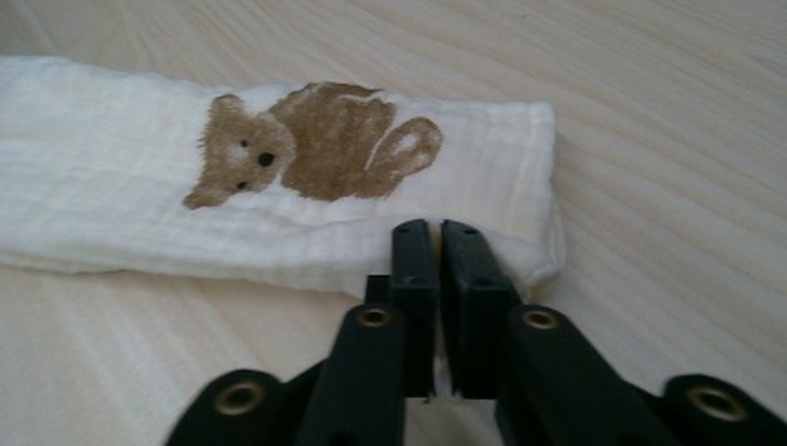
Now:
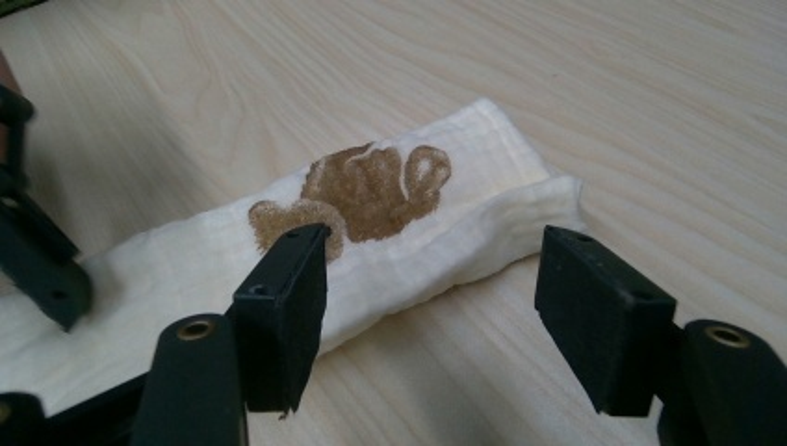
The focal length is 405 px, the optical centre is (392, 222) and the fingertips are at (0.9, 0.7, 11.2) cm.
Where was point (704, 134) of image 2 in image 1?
[696, 81]
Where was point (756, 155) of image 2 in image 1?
[756, 103]
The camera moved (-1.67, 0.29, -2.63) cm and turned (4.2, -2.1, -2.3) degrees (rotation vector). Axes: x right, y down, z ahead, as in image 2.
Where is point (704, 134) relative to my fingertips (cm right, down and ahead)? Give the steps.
In image 1: (696, 81)
Lens distortion: small, but the point shifts too little to triangulate reliably
Estimated depth ≈ 17.6 cm
Right of the camera ≈ 13.7 cm
Down from the camera ≈ -3.9 cm
Offset = (right, down, depth) − fingertips = (13.7, -3.9, 17.6) − (0.9, 0.7, 11.2) = (12.8, -4.6, 6.4) cm
Would closing now pinch that exact spot? no
